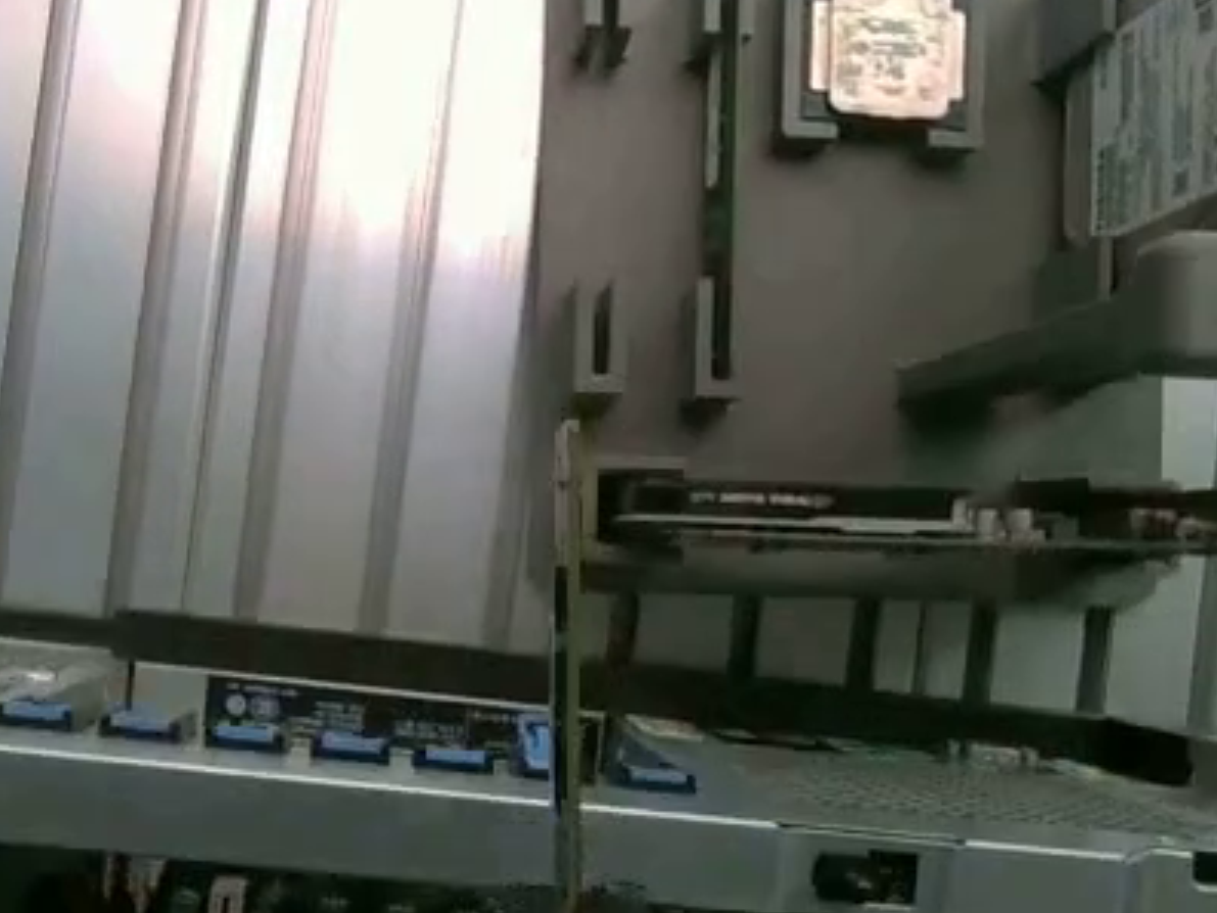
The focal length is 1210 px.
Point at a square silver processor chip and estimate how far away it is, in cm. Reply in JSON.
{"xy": [890, 38], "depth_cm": 37.4}
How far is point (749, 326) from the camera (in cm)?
38.2
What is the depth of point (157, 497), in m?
0.374
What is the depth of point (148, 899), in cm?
35.5
